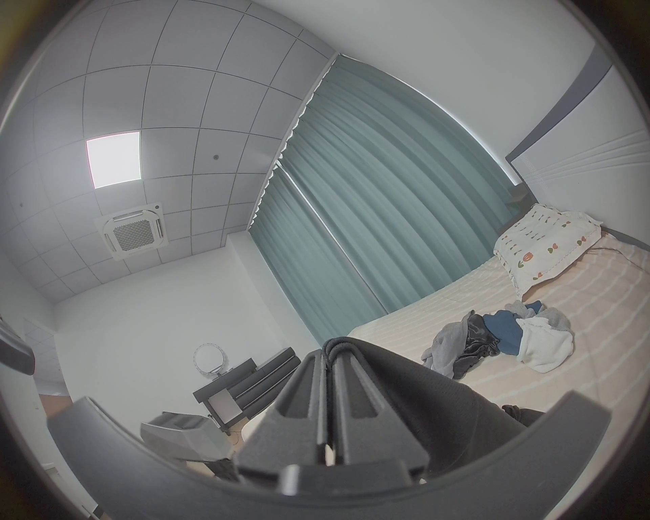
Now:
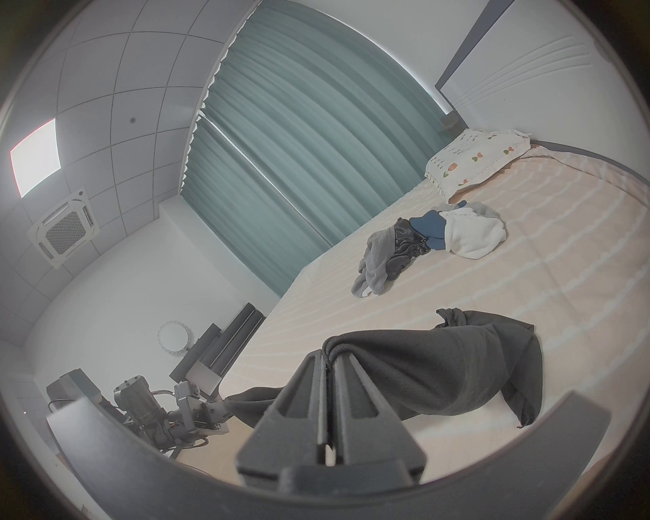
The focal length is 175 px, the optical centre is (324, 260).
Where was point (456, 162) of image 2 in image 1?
[531, 251]
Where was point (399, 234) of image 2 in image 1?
[472, 332]
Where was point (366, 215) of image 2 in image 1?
[428, 286]
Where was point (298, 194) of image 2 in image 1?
[361, 254]
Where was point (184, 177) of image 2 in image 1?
[254, 216]
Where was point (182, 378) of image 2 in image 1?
[205, 400]
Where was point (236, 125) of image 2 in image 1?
[309, 180]
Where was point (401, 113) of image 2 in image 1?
[469, 183]
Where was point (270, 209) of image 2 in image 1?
[331, 263]
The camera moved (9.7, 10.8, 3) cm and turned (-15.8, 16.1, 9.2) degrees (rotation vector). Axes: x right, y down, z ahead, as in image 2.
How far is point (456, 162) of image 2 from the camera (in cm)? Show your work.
Match in image 1: (531, 251)
Lens distortion: too large to triangulate
Depth by eye ≈ 54.7 cm
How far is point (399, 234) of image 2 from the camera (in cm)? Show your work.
Match in image 1: (472, 332)
Lens distortion: too large to triangulate
Depth by eye ≈ 55.4 cm
